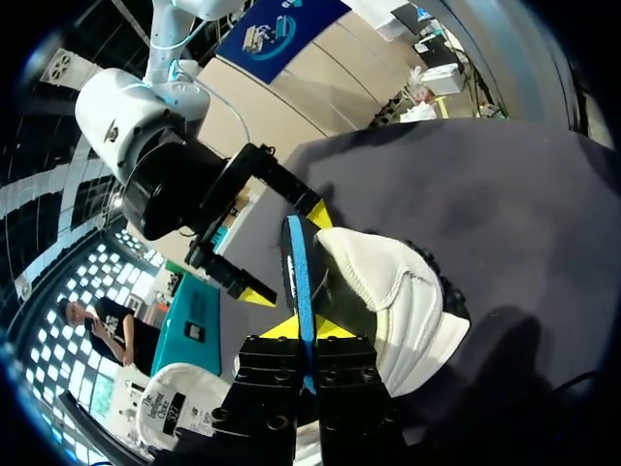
The camera sees the spot at 447,149 at a depth of 0.20m.
Seen from the camera, the spot at 225,112 lies at a depth of 1.59m.
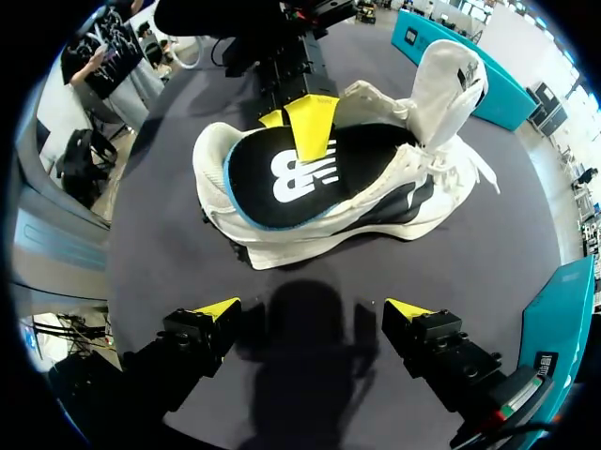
The camera sees the spot at 350,316 at a depth of 0.17m.
Seen from the camera, the spot at 351,368 lies at a depth of 0.15m.
